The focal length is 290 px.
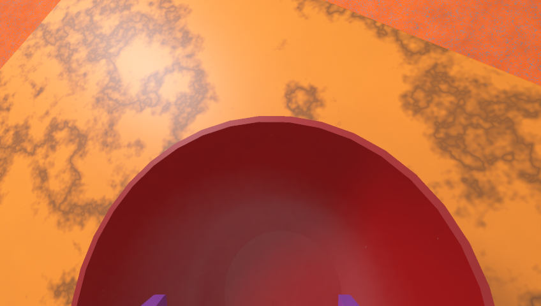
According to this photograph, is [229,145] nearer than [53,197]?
Yes

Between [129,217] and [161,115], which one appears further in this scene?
[161,115]

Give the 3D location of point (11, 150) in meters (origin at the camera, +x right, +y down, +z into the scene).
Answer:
(-0.221, -0.002, 0.249)

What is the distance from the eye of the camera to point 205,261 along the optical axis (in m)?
0.177

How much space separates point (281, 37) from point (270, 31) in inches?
0.41

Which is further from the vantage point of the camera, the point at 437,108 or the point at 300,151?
the point at 437,108

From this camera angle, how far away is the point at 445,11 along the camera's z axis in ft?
2.872

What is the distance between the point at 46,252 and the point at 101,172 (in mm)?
68

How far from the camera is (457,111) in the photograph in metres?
0.179

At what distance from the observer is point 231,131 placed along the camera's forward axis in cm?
14.2

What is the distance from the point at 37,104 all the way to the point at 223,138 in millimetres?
217

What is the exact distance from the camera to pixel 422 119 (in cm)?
18.2

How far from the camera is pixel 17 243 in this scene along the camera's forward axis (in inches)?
8.69

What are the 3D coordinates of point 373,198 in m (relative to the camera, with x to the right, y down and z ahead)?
(0.050, 0.022, 0.142)

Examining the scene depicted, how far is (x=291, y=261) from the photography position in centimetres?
17.1

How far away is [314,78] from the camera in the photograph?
0.677ft

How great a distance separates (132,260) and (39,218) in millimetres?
125
